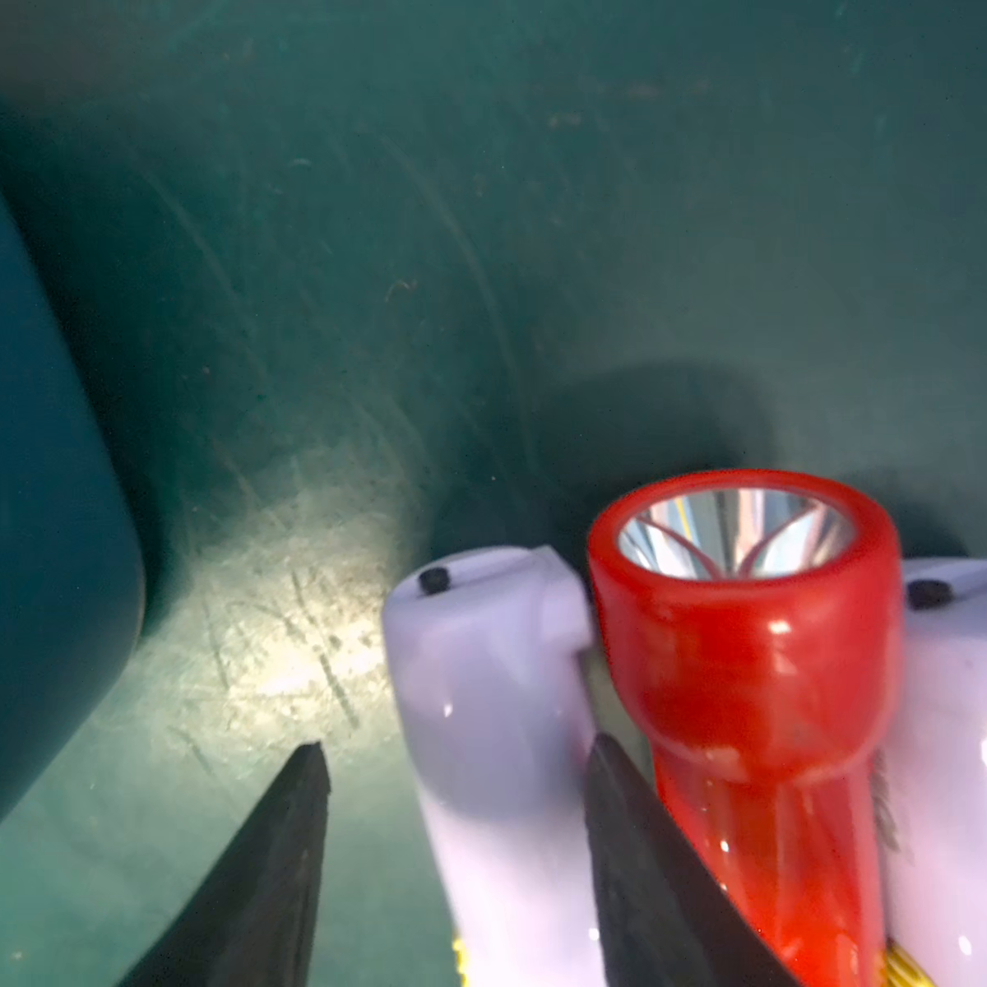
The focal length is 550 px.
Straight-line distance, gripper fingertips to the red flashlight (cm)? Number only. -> 6.2
